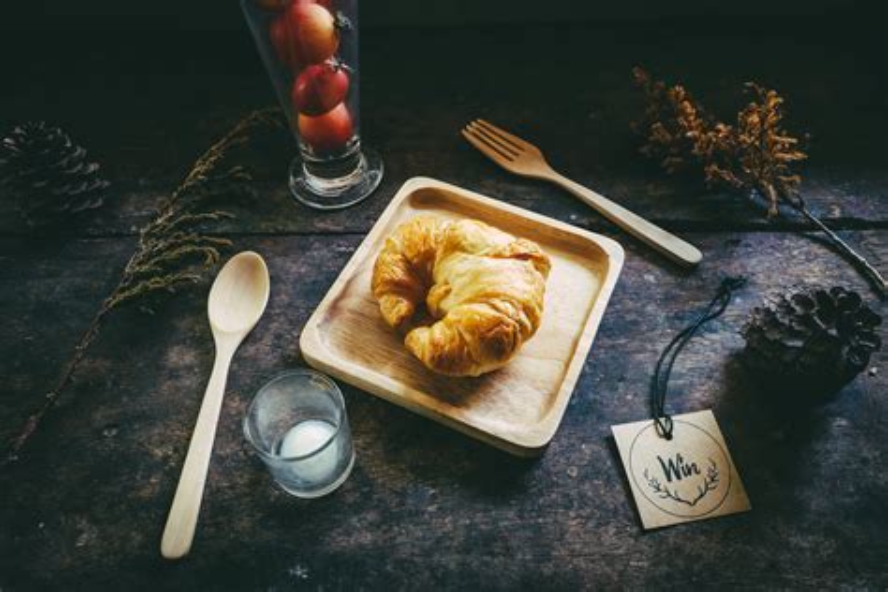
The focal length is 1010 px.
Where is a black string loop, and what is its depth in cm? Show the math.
Location: (677, 349)
Edges: (654, 422), (727, 278)
Size in pixels = √((727 - 654)² + (422 - 278)²) = 161 px
Physical size ≈ 9.8 cm
Distance = focal length · physical size / size in pixels = 1010 · 9.8 / 161 = 61.5 cm
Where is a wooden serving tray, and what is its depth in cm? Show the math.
Location: (499, 392)
Edges: (300, 340), (600, 321)
Size in pixels = √((600 - 300)² + (340 - 321)²) = 301 px
Physical size ≈ 18.1 cm
Distance = focal length · physical size / size in pixels = 1010 · 18.1 / 301 = 60.7 cm
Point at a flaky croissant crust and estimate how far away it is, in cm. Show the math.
Location: (461, 293)
Edges: (377, 257), (538, 325)
Size in pixels = √((538 - 377)² + (325 - 257)²) = 175 px
Physical size ≈ 10.1 cm
Distance = focal length · physical size / size in pixels = 1010 · 10.1 / 175 = 58.3 cm
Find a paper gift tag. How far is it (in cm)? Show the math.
Location: (680, 471)
Edges: (611, 429), (748, 508)
Size in pixels = √((748 - 611)² + (508 - 429)²) = 158 px
Physical size ≈ 8.9 cm
Distance = focal length · physical size / size in pixels = 1010 · 8.9 / 158 = 56.9 cm
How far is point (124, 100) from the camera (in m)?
0.754
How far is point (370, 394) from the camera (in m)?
0.605
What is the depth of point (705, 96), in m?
0.742
